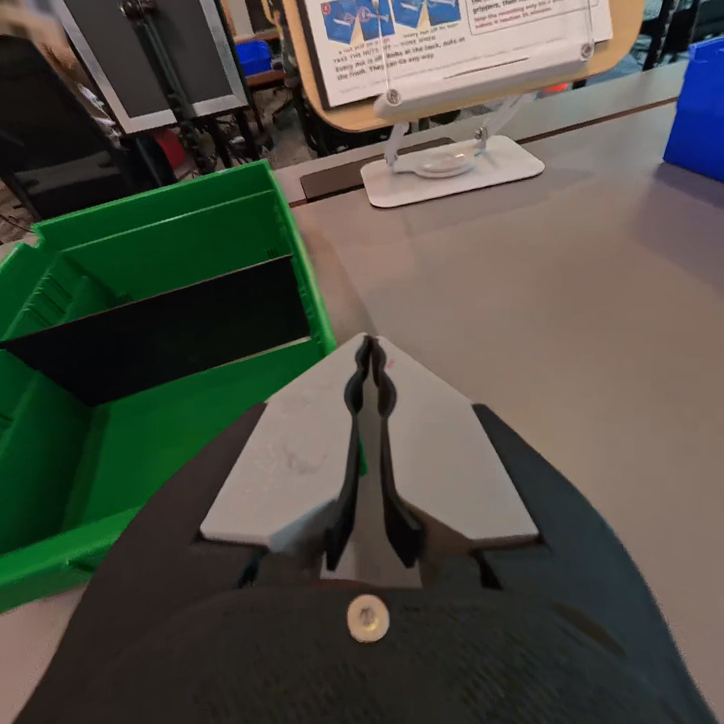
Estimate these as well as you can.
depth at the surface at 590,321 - 0.264 m
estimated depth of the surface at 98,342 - 0.249 m
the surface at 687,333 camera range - 0.240 m
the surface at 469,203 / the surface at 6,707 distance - 0.526 m
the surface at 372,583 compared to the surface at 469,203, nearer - the surface at 372,583
